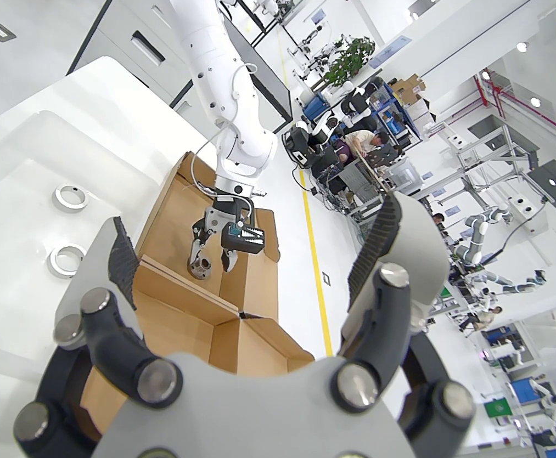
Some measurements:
- Is pixel (492, 104) in front of pixel (330, 111), as seen from the camera? (yes/no)
- no
- From this vantage point, how far off is pixel (194, 116)? Reply in plain English.
- Seen from the camera, pixel (194, 116) lies at a depth of 1.04 meters.
- Which sits closer to the camera, pixel (510, 369) or pixel (72, 227), in this frame? Reply in plain English.
- Of pixel (510, 369) and pixel (72, 227), the lower depth value goes to pixel (72, 227).
- How far is pixel (345, 187) from me, looking through this camera? Reply in plain English.
- The distance from the camera to pixel (345, 187) is 4.50 meters.
- Tell me the distance from the camera to pixel (335, 117). Reply in plain English.
- Relative to the camera, pixel (335, 117) sits at a depth of 3.89 meters.
- Please compute the straight-line distance between pixel (194, 116) and pixel (510, 369). Reply in plain English.
- The distance from pixel (194, 116) to pixel (510, 369) is 7.81 meters.
